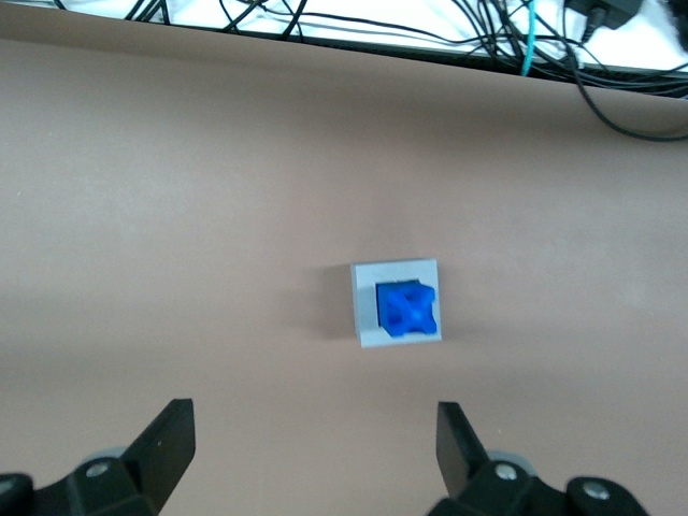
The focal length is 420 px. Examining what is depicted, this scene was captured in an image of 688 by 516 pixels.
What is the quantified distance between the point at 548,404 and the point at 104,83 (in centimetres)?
70.7

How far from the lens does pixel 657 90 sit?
56.6 cm

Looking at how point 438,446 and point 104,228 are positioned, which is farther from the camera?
point 104,228

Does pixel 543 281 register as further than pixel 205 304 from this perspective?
Yes

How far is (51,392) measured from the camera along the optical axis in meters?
0.504

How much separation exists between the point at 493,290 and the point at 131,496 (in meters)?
0.523

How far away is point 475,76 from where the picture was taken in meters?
0.541

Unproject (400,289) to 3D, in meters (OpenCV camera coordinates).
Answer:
(0.052, 0.031, 0.417)

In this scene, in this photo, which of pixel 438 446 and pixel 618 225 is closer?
pixel 438 446

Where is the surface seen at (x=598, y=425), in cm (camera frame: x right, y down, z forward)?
(34.4, 23.0, 56.7)

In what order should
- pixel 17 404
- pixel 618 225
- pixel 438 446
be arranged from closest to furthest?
pixel 438 446 → pixel 17 404 → pixel 618 225

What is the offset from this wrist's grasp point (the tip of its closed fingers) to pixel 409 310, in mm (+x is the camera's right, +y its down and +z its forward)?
(67, -4, 244)

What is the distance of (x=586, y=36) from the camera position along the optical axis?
21.64 inches

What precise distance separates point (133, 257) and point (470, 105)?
47.0cm

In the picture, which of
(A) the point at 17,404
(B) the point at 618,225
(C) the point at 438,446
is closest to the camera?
(C) the point at 438,446

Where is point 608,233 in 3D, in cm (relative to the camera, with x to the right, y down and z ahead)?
(35.5, -3.4, 56.2)

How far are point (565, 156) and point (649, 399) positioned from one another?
359 mm

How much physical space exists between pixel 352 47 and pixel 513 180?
0.273 meters

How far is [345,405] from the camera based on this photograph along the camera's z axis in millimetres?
536

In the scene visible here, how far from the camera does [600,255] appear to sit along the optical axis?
561 mm

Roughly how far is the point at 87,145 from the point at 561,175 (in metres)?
0.608

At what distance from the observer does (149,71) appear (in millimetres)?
506

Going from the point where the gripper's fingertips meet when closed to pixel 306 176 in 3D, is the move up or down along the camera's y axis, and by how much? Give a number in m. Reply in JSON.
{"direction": "up", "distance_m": 0.157}

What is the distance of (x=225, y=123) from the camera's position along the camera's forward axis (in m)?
0.515

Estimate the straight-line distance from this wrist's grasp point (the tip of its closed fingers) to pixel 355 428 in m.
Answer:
0.419

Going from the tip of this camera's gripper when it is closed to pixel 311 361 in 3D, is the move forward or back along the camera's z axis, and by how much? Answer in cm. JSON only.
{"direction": "forward", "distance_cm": 37.6}

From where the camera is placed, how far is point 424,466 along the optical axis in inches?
21.52
